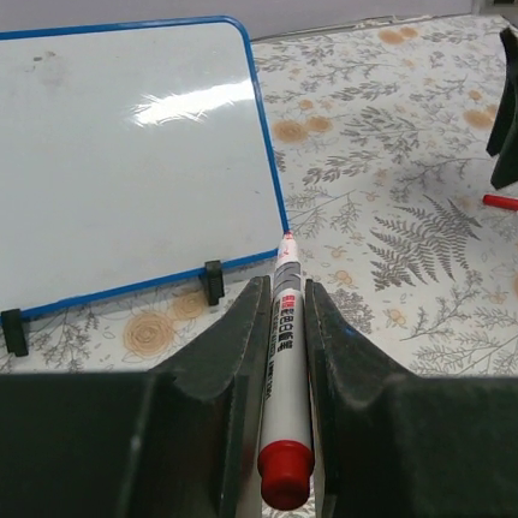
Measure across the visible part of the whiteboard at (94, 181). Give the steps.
Actual span ≈ 21.1 cm
Endpoints: (82, 26), (103, 296)
Span in pixels = √((103 − 82)² + (296 − 26)²) = 271 px
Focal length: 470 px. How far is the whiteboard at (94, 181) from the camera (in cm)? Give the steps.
Depth = focal length × actual span ÷ span in pixels = 470 × 21.1 ÷ 271 = 36.6 cm
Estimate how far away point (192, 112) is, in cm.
39.1
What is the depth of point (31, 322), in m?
0.370
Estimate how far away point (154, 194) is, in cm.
38.1
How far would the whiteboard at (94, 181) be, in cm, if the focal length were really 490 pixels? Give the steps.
Depth = focal length × actual span ÷ span in pixels = 490 × 21.1 ÷ 271 = 38.2 cm
